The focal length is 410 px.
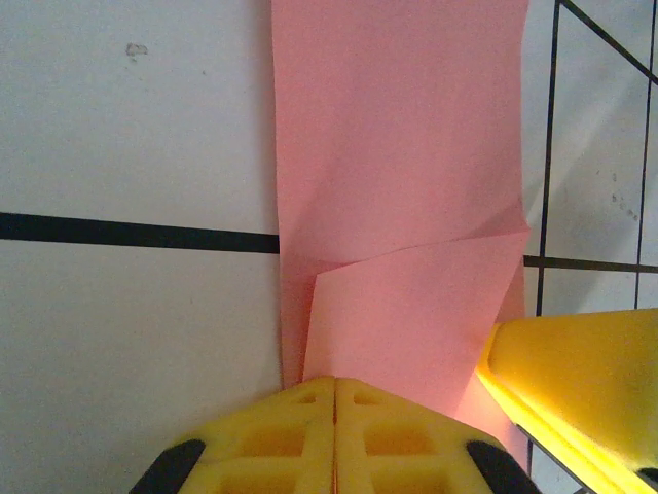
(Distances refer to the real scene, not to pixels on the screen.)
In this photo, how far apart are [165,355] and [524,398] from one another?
3.43 inches

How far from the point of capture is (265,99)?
0.08 m

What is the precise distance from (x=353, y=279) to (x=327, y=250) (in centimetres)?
1.0

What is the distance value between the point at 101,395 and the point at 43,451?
1.1 centimetres

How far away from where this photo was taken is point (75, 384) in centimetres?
6.6

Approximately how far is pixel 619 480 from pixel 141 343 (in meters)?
0.10

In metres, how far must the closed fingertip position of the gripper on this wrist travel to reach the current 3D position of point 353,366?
0.009

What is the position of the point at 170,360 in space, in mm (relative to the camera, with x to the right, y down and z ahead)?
(-29, 20, 74)

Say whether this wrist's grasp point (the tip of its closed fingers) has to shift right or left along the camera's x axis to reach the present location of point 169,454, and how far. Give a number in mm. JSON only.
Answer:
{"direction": "left", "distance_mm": 25}

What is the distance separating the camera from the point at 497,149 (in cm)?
13.2

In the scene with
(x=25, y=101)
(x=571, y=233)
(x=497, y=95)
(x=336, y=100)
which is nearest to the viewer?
(x=25, y=101)

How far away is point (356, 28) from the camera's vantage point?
9.6 cm

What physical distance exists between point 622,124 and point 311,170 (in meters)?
0.18

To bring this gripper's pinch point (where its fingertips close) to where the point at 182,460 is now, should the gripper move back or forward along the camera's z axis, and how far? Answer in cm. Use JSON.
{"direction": "back", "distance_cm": 3.4}

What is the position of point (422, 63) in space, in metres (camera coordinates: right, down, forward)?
(0.026, -0.050, 0.110)

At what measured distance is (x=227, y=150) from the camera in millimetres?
79

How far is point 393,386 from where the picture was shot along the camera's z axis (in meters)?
0.11

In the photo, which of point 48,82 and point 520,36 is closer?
point 48,82

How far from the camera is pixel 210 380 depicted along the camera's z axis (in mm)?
79

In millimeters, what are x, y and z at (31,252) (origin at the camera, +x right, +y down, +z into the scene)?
(-45, 0, 62)

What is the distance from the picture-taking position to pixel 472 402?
12.7cm

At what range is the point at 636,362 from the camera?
0.272 ft

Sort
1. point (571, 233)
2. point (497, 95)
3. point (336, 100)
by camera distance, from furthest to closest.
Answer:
point (571, 233) > point (497, 95) > point (336, 100)

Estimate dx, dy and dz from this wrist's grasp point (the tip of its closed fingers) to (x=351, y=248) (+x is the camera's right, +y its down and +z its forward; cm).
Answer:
(0.4, -3.4, 0.3)

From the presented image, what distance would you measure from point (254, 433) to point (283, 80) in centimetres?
6.9

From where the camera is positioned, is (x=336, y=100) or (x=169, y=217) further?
(x=336, y=100)
